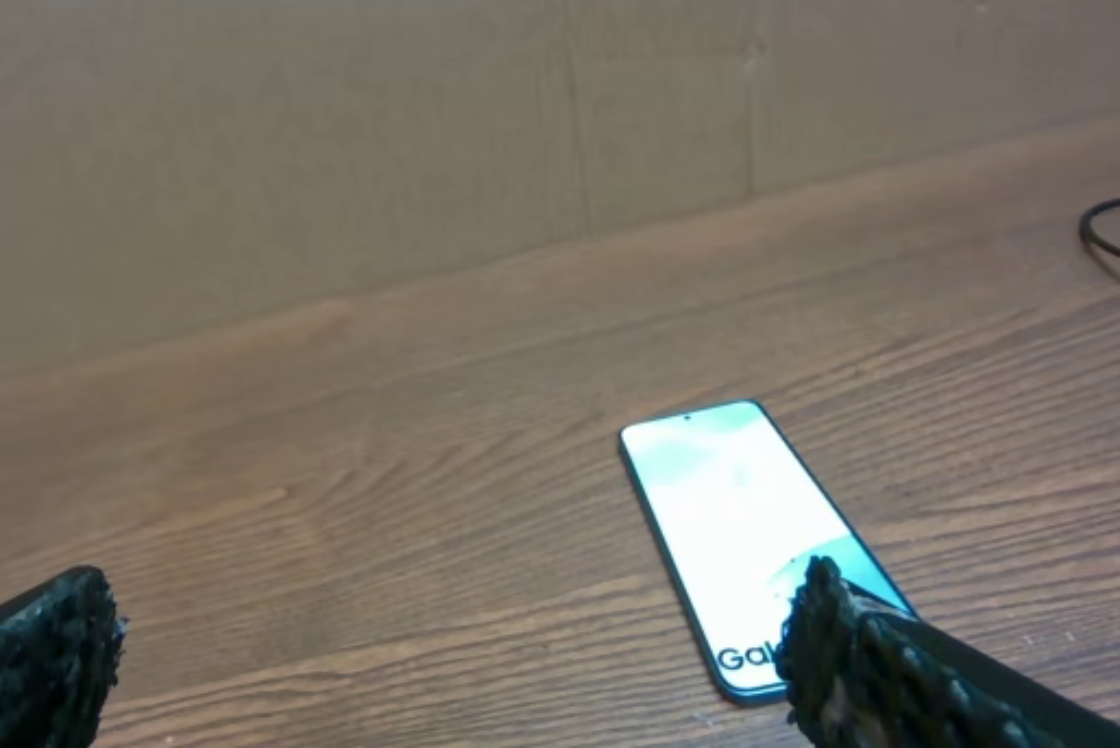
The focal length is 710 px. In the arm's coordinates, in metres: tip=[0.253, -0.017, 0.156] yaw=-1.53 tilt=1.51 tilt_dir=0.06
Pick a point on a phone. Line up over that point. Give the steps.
Phone: pixel (746, 517)
Going straight down, the gripper lands: below the image
Error right in the image ~ 0.094 m
Error up in the image ~ 0.166 m
Image right, in the arm's axes = (cos(yaw), sin(yaw)) = (cos(-1.53), sin(-1.53)) = (0.041, -0.999)
Image up, in the arm's axes = (-sin(yaw), cos(yaw)) = (0.999, 0.041)
Move = error right * image right + error up * image up = 0.094 * (0.041, -0.999) + 0.166 * (0.999, 0.041) = (0.170, -0.087) m
Target = tip + move = (0.253, -0.017) + (0.170, -0.087) = (0.423, -0.104) m
Distance to move = sqrt(0.170**2 + (-0.087)**2) = 0.191 m
Lined up before the move (within 0.02 m)? 0.191 >= 0.02, so no
